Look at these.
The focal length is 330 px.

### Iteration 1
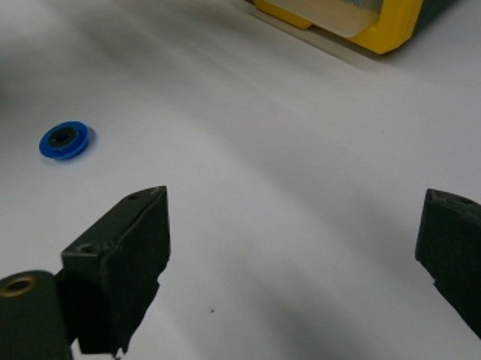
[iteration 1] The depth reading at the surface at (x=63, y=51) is 273 millimetres.
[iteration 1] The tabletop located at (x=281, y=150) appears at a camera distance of 186 millimetres.

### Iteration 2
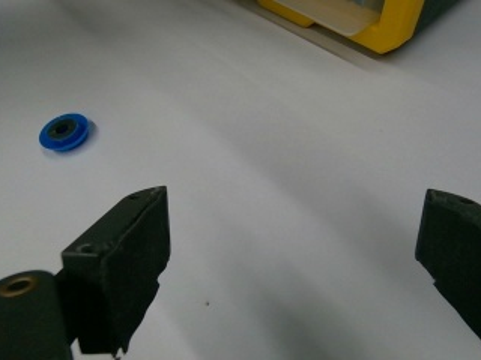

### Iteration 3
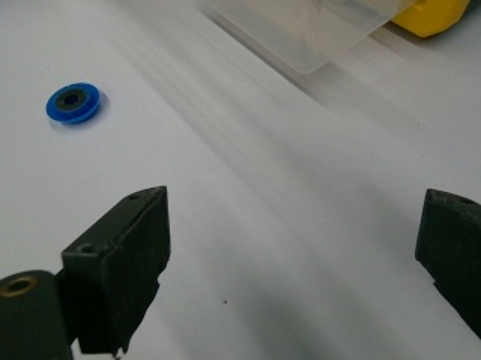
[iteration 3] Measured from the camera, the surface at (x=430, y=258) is 89 millimetres away.

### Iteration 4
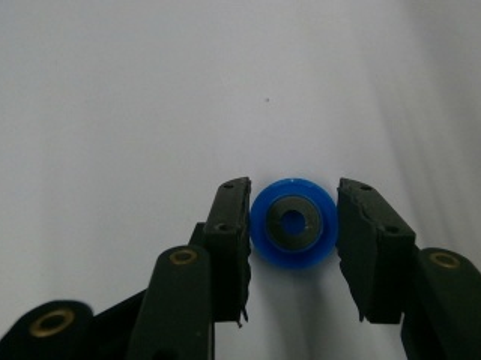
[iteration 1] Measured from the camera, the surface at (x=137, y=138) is 207 millimetres away.
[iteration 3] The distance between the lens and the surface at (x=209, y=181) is 161 millimetres.

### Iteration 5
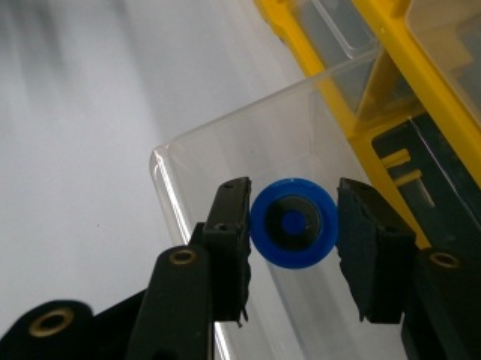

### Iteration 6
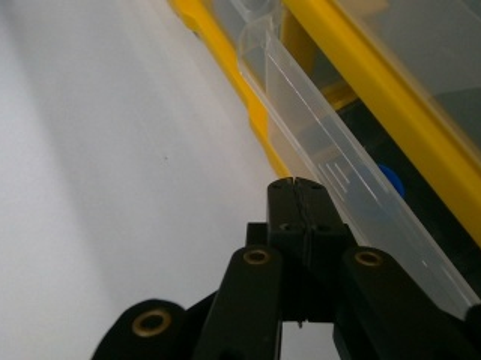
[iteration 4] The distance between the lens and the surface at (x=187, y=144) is 129 millimetres.
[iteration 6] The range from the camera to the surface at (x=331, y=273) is 77 millimetres.
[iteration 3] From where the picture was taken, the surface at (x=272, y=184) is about 157 millimetres away.
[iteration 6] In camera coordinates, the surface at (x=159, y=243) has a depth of 190 millimetres.
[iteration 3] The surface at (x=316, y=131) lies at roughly 171 millimetres from the camera.
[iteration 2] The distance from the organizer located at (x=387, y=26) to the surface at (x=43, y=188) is 228 millimetres.
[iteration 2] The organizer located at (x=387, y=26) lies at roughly 198 millimetres from the camera.
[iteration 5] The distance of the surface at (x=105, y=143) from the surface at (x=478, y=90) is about 247 millimetres.
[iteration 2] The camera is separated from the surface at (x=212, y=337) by 137 millimetres.
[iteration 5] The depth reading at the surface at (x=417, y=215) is 192 millimetres.
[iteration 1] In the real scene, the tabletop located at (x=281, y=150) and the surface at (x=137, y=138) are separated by 91 millimetres, point to point.
